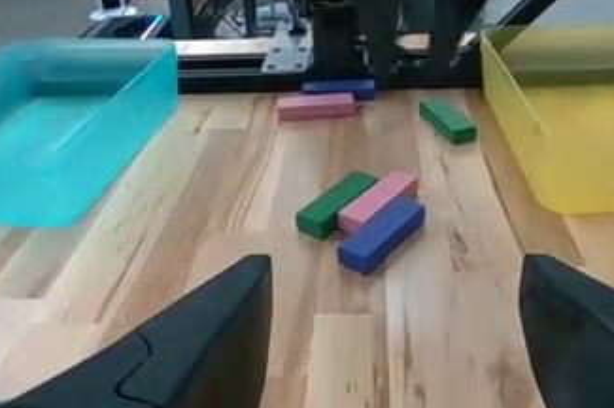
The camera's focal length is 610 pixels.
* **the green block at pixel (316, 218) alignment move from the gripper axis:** Left 3.4 cm, down 12.1 cm
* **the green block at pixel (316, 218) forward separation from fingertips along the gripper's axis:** 30.6 cm
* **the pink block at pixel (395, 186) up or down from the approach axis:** Down
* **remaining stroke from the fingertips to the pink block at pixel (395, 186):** 33.8 cm
